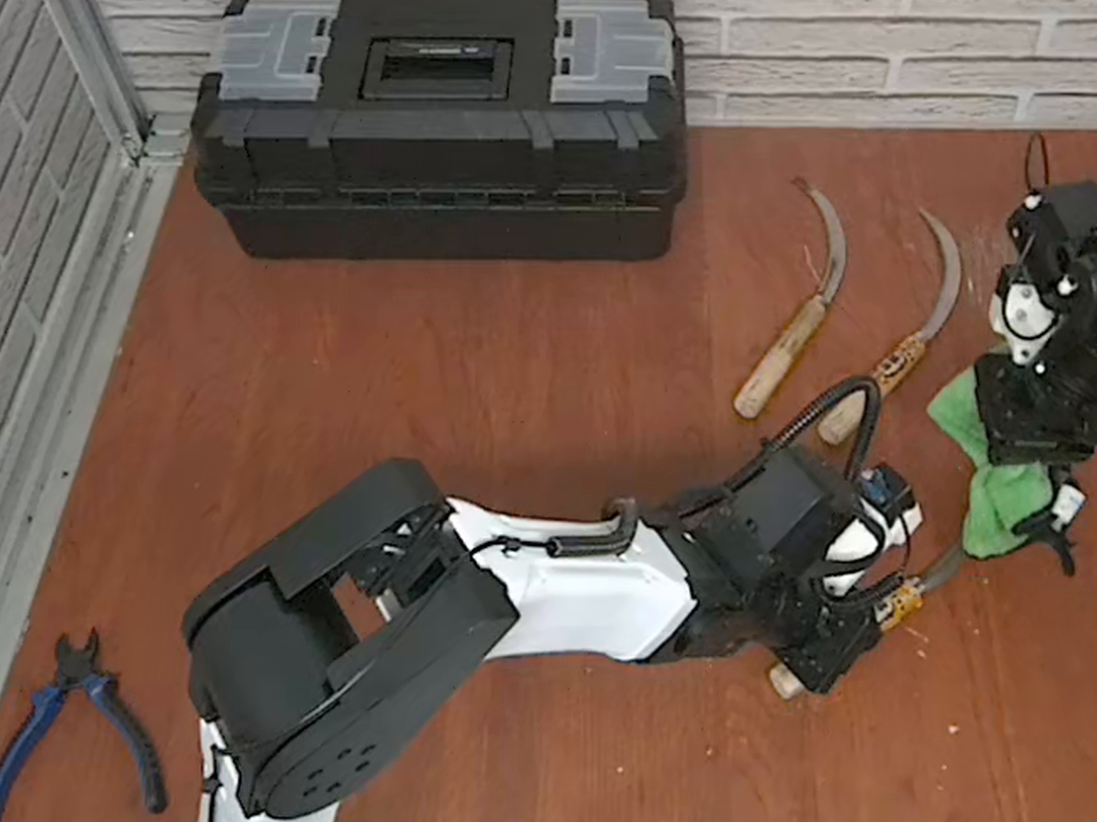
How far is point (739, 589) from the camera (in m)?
0.727
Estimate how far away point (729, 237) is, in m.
1.144
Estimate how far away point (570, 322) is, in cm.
109.2
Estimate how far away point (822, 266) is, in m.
1.120
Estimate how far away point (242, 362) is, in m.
1.056
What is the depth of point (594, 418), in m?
1.021
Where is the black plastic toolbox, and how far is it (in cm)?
(332, 122), 99.7 cm
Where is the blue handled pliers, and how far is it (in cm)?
(71, 672), 87.2 cm
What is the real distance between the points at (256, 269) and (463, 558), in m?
0.663
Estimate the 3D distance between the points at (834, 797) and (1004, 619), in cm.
18.8
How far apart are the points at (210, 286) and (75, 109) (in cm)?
23.6
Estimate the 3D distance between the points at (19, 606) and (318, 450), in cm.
24.6
